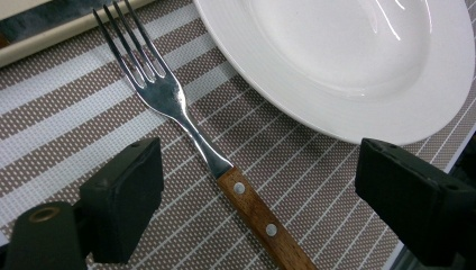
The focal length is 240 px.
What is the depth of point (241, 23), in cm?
13.1
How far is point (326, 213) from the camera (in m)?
0.148
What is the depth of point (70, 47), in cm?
13.0
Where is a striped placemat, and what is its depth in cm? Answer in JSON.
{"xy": [74, 115], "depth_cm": 12.2}
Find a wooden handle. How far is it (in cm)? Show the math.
Location: (278, 242)
Endpoints: (254, 233), (274, 217)
Apparent size = sqrt((274 - 254)^2 + (233 - 217)^2) = 26 px
Actual size: about 1.3 cm
Depth = focal length * actual size / apparent size = 240 * 1.3 / 26 = 12.0 cm
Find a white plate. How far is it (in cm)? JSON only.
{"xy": [359, 64], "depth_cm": 17.3}
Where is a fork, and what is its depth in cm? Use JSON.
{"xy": [153, 80], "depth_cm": 13.7}
